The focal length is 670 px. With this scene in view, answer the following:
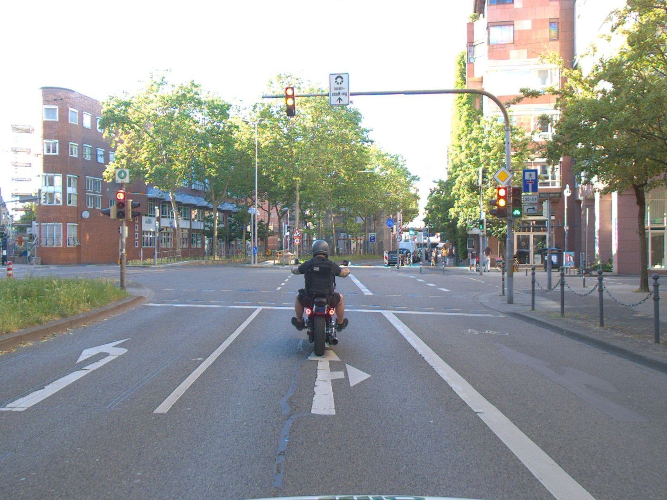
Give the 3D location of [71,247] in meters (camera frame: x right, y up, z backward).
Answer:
(-27.71, 0.24, -71.15)

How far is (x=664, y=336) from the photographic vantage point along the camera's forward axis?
35.0 feet

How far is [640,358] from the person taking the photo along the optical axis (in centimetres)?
958

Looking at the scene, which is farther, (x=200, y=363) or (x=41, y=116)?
(x=41, y=116)

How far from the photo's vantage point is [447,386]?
7.49m

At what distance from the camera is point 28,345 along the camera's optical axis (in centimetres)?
1022

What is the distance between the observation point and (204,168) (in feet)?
223

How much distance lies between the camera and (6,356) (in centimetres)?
957

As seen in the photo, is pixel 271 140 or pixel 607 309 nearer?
pixel 607 309

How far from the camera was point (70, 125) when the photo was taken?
71218mm

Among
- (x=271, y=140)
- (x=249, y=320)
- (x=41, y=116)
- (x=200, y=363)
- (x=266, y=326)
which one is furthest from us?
(x=41, y=116)

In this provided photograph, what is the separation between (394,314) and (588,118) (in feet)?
20.2

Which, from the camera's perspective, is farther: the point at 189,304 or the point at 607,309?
the point at 189,304

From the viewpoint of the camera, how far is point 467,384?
760cm

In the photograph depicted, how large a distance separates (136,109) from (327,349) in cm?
5810

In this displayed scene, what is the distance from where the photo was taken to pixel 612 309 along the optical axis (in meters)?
15.3

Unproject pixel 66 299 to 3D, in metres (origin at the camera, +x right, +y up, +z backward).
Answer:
(-5.34, -0.95, -13.50)

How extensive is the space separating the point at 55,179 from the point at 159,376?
68.3m

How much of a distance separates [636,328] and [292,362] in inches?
255

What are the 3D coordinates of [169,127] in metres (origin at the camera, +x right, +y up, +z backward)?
(-14.57, 10.42, -59.85)

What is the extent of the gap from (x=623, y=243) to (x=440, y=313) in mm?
27207

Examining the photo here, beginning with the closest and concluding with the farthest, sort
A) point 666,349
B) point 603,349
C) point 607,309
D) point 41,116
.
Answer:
point 666,349 → point 603,349 → point 607,309 → point 41,116

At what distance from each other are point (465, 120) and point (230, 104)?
70.6ft
